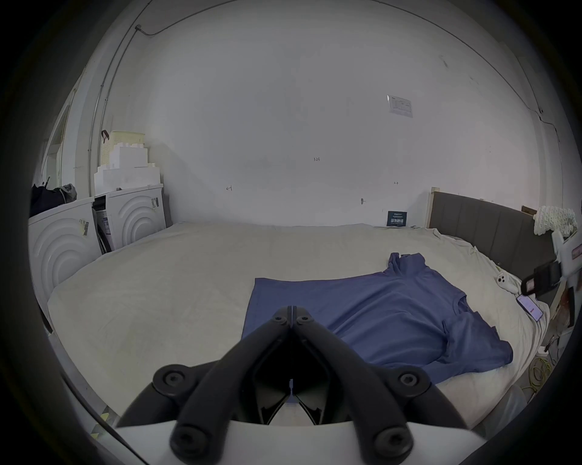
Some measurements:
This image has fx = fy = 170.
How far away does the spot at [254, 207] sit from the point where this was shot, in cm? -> 123.7 centimeters
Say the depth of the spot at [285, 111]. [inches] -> 39.9 inches
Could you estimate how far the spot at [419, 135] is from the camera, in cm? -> 96.1 centimeters
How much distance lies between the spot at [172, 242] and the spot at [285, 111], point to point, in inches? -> 43.7 inches
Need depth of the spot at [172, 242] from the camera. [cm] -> 78.8 centimeters
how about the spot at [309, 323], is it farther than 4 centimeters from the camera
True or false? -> true
